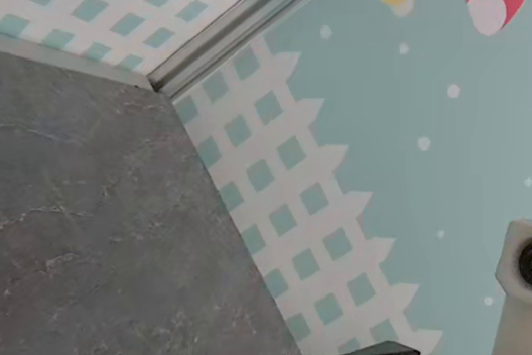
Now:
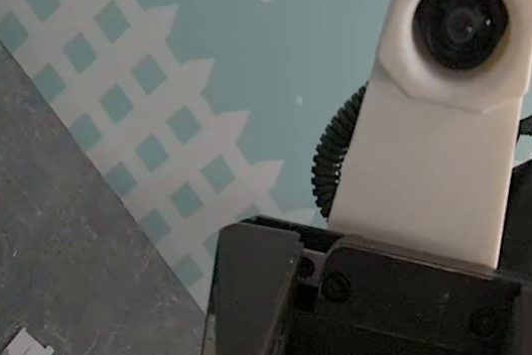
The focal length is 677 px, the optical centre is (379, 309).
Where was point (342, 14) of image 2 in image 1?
[489, 166]
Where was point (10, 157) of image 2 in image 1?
[200, 257]
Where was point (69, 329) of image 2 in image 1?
out of view
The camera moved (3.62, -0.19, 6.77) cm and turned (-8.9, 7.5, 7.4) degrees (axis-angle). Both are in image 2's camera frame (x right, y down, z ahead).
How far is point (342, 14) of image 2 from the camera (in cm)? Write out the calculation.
Match in image 1: (489, 166)
Lens distortion: small, but non-square pixels can throw off triangulation
Depth by eye ~ 68.8 cm
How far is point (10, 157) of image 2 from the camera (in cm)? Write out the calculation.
Match in image 1: (200, 257)
Lens distortion: small, but non-square pixels can throw off triangulation
Depth by eye ~ 59.7 cm
